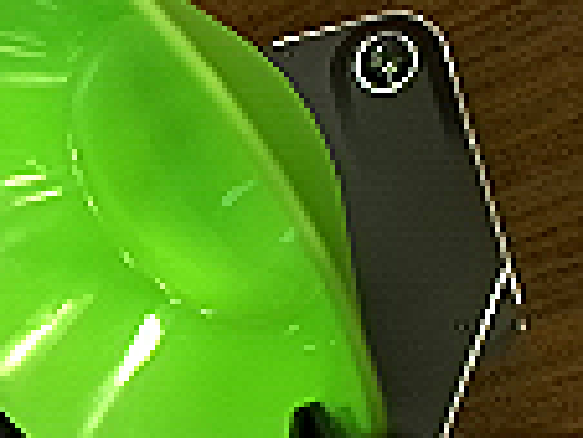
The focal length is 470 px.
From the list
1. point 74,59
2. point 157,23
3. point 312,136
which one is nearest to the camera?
point 157,23

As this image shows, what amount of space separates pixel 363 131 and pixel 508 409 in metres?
0.33

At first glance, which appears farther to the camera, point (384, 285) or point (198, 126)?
point (384, 285)

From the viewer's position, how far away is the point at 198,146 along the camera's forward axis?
0.17m

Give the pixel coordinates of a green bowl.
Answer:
(110, 224)

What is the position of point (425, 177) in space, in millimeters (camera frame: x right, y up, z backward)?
(122, 38, -437)

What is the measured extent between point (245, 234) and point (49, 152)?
0.09 m

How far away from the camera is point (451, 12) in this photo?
481 mm

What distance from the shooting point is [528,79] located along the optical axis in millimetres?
487

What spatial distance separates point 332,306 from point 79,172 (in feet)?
0.43

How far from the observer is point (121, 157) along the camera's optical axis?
6.98 inches

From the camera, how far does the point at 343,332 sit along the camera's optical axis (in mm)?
103

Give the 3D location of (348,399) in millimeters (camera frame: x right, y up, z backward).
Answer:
(14, -46, -120)

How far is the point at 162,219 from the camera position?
0.598ft

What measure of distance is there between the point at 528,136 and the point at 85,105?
439mm

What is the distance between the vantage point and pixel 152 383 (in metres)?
0.18

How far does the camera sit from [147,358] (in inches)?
7.23

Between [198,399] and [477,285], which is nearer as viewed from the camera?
[198,399]
